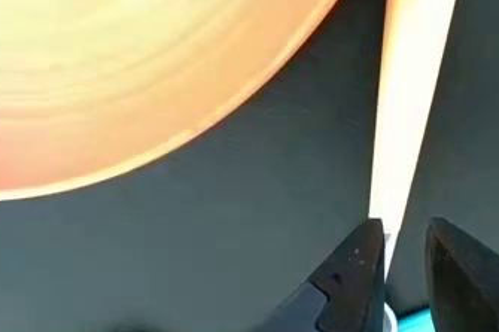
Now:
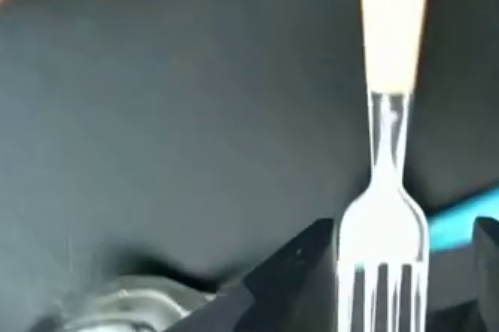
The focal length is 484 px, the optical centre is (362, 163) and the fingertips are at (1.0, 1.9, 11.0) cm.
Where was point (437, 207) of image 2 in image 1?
[404, 312]
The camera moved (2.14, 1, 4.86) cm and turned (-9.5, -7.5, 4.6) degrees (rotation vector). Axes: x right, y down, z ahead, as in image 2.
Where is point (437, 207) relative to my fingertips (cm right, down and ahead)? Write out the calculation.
Match in image 1: (404, 312)
Lens distortion: small
Corrected for the turn = (404, 312) rotated by (9.5, 7.5, -4.6) degrees = (475, 224)
Shift in x = 475 - 437 = 38 px
Pixels from centre = 475 - 362 = 113 px
Depth = (focal length * move right - pixels from centre * move ahead) / shift = (484 * 2.14 - 113 * 4.86) / 38 = (1035.76 - 549.18) / 38 = 486.58 / 38 = 12.8 cm
Right of the camera = (x - centre x) * depth / focal length = (437 - 362) * 12.8 / 484 = 2.0 cm
Down from the camera = (y - centre y) * depth / focal length = (207 - 163) * 12.8 / 484 = 1.2 cm
From the fingertips = (right, down, depth) - fingertips = (2.0, 1.2, 12.8) - (1.0, 1.9, 11.0) = (1.0, -0.7, 1.8) cm
Is that point where the fingertips would close? no
